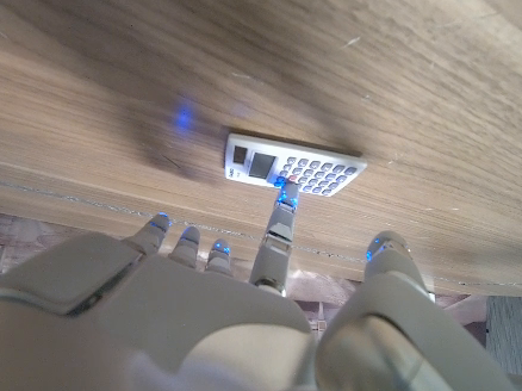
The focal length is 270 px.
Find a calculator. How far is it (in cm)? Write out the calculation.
Location: (265, 162)
Opposite edges: (226, 155), (353, 178)
Apparent size = √((353 − 226)² + (178 − 155)²) = 129 px
Actual size ≈ 8.2 cm
Depth = focal length × actual size ÷ apparent size = 270 × 8.2 ÷ 129 = 17.2 cm
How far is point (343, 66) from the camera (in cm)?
10.5
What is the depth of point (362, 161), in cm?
15.4
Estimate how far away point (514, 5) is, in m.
0.078
